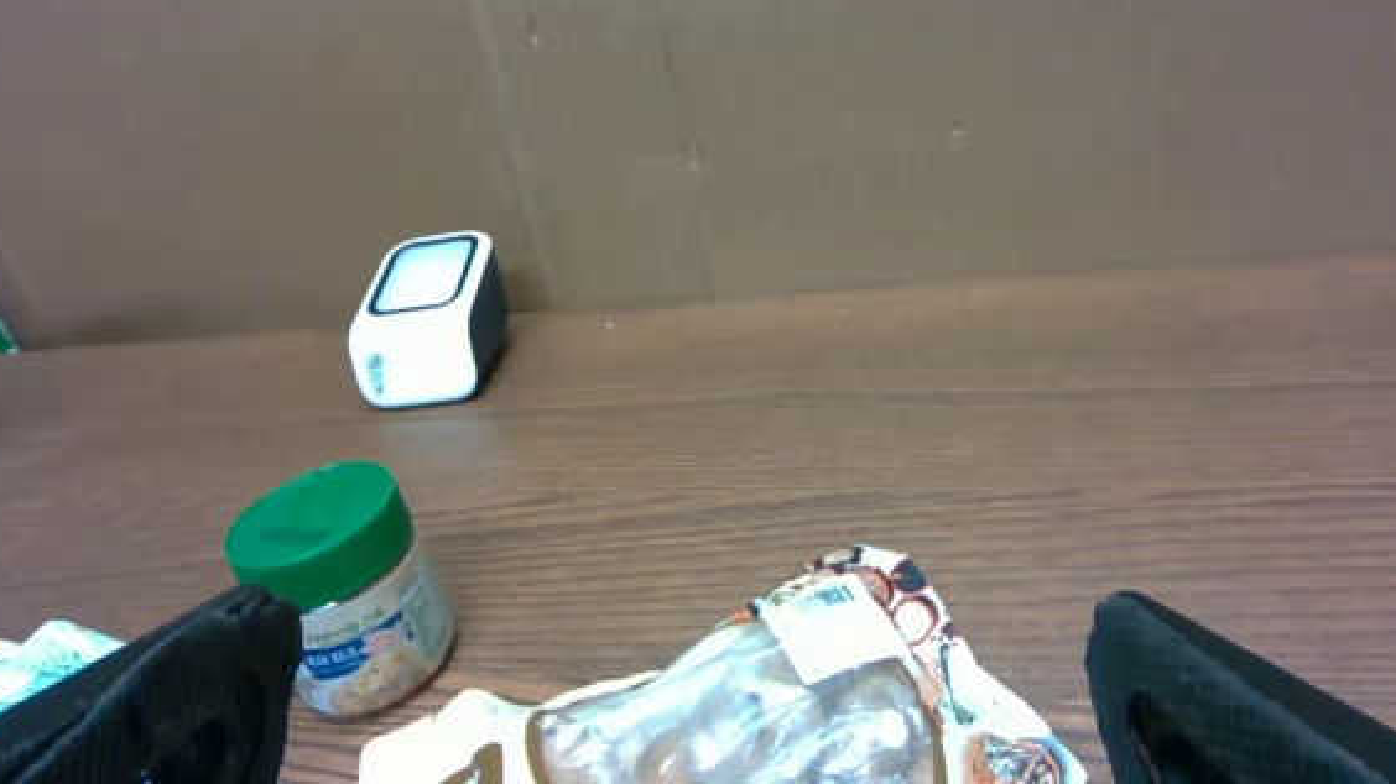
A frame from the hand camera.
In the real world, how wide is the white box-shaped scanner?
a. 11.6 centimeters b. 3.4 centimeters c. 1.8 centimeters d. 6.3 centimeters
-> a. 11.6 centimeters
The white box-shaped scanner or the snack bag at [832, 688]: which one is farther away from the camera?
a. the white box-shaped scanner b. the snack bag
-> a. the white box-shaped scanner
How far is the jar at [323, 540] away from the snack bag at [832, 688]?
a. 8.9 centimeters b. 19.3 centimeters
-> b. 19.3 centimeters
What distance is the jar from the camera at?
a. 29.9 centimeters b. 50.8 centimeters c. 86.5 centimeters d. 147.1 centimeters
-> a. 29.9 centimeters
